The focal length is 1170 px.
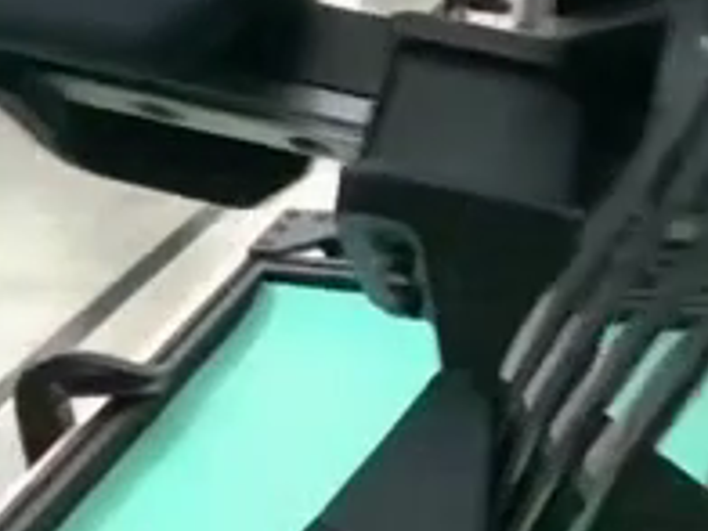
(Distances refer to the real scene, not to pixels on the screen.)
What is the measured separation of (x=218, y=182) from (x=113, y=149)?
0.64 inches

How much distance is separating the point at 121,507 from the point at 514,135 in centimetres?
46.8

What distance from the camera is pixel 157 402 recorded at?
0.61 metres

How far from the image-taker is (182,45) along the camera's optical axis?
0.12 m

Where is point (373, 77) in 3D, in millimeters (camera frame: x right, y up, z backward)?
(2, 22, -135)

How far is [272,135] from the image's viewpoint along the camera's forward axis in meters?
0.14

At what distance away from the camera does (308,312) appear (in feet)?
2.26

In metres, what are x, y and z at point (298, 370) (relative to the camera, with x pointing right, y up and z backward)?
(-0.030, -0.056, -0.637)

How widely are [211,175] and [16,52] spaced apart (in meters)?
0.05

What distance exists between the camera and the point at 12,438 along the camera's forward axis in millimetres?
2056

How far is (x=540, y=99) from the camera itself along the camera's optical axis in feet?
0.40

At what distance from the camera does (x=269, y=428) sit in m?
0.59

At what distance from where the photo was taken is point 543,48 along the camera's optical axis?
0.12m

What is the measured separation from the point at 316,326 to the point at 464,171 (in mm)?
557

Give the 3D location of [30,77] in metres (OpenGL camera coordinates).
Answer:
(-0.038, 0.022, -0.140)

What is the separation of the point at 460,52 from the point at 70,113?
5.5 centimetres

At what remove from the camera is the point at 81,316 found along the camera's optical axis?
2421mm
